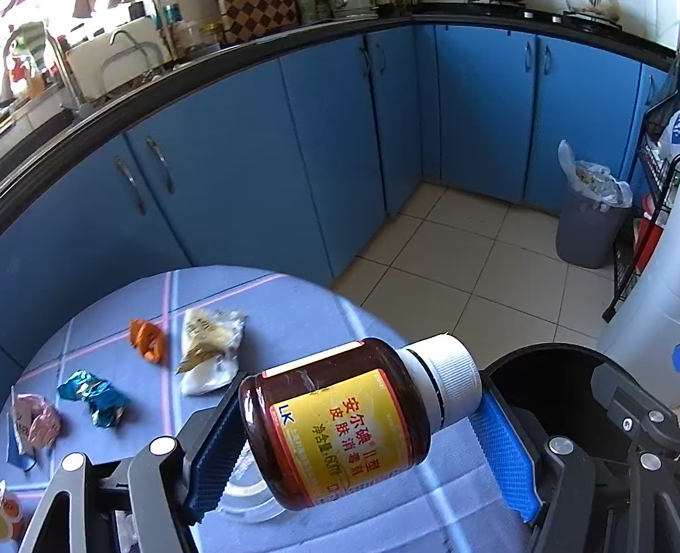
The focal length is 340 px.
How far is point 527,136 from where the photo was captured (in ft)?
3.370

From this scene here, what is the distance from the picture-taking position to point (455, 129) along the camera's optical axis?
3.919 feet

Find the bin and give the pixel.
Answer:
[545,377]

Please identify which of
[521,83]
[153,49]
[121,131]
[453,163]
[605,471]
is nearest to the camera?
[605,471]

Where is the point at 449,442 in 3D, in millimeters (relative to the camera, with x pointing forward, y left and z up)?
(183, -66, -101)

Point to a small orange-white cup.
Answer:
(0, 509)

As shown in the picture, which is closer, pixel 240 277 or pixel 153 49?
pixel 240 277

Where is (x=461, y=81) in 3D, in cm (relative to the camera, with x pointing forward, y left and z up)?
(103.6, -42.5, 71.8)

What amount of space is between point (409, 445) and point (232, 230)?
2.185 ft

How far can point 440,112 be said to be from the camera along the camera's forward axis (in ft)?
3.870

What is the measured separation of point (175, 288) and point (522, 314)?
933 mm

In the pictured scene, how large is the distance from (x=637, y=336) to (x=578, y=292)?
38.7 cm

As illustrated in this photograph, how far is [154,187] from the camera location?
19.70 inches

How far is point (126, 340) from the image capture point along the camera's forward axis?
29.3 cm

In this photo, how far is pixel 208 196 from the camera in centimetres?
60.4

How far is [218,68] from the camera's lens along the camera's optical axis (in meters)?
0.518

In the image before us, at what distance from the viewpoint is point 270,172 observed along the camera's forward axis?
71.9cm

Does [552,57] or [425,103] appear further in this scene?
[425,103]

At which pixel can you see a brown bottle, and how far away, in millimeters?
(341, 426), 76 millimeters

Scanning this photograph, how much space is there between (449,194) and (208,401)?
1.372 metres
